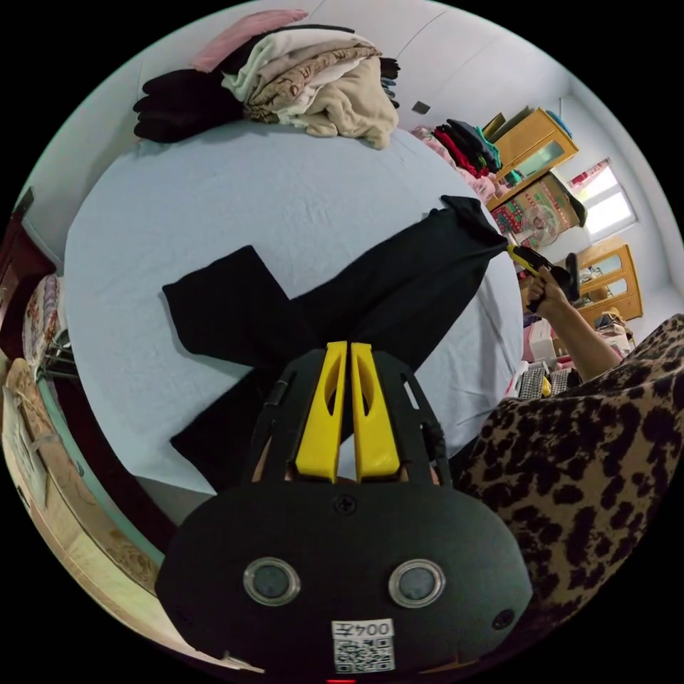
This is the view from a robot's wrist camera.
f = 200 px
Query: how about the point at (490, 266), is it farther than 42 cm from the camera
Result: Yes.
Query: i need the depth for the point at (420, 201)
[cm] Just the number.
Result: 51.5
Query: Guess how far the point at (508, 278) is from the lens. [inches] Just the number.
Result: 25.7
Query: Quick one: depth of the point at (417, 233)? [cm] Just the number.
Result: 46.2
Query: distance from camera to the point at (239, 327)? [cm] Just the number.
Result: 27.3
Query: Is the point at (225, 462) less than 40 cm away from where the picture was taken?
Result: Yes.
